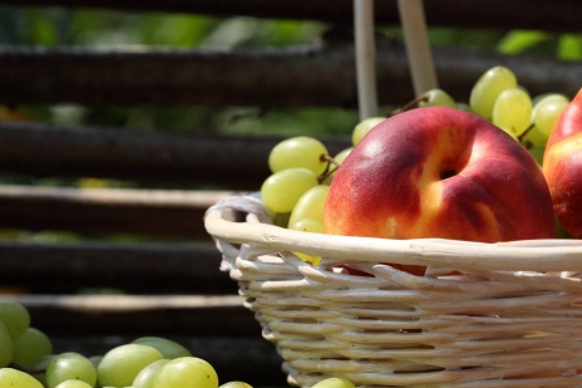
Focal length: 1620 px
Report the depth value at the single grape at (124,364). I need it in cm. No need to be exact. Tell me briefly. Close to 54 cm.
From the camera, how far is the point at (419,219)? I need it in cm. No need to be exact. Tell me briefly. Around 51 cm.
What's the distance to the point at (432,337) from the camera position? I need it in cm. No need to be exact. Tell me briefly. Somewhere near 48 cm.
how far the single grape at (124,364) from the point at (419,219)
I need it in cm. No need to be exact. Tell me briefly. ~12 cm
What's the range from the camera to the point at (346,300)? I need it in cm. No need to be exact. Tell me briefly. Approximately 49 cm.
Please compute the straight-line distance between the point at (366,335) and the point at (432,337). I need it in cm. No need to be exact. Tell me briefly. About 2 cm, straight-line.
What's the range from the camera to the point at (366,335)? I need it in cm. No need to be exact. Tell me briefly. The camera is 49 cm from the point at (366,335).
